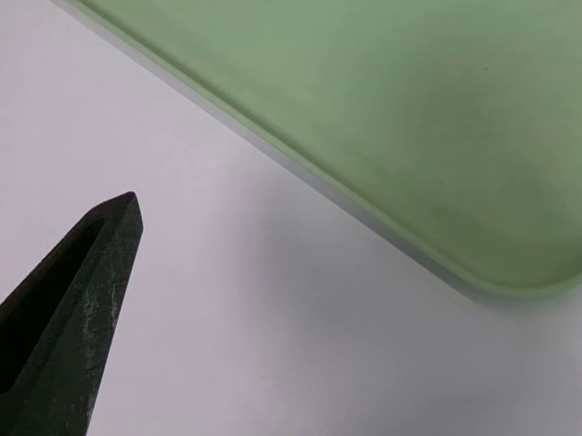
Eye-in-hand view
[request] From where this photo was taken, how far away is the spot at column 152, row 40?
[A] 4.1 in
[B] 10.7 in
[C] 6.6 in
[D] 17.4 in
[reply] B
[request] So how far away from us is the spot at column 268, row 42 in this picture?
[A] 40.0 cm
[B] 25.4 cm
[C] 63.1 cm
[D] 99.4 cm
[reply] B
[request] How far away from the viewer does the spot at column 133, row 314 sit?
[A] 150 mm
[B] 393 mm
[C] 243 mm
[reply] C
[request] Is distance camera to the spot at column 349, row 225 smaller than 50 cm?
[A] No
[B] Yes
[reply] B
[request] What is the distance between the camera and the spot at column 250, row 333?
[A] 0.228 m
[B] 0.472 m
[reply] A
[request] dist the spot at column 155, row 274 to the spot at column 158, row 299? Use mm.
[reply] 10 mm
